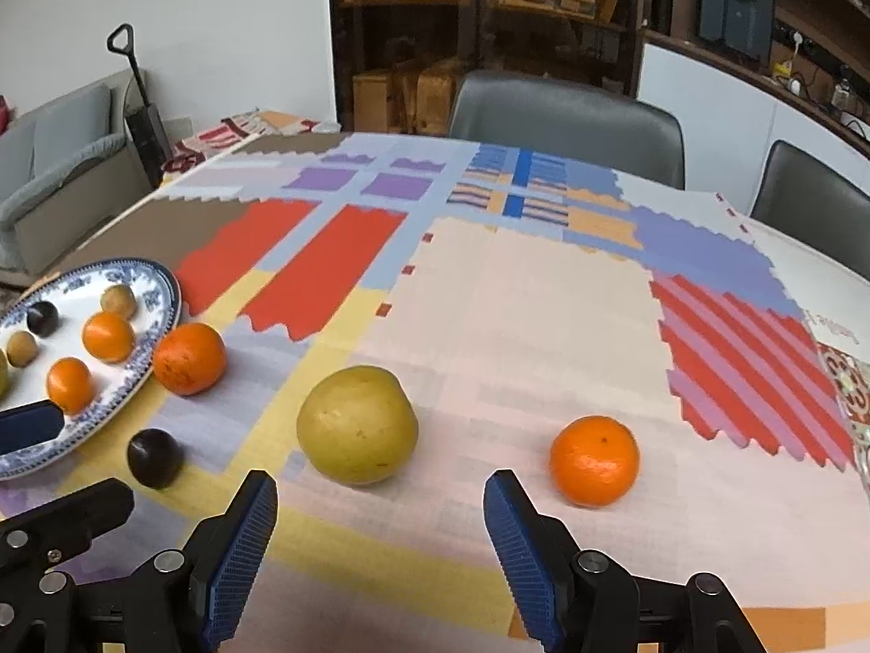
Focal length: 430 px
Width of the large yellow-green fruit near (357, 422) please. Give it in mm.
About 45 mm

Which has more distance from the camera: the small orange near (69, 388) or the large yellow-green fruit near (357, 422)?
The small orange

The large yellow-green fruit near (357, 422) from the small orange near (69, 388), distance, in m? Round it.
About 0.17 m

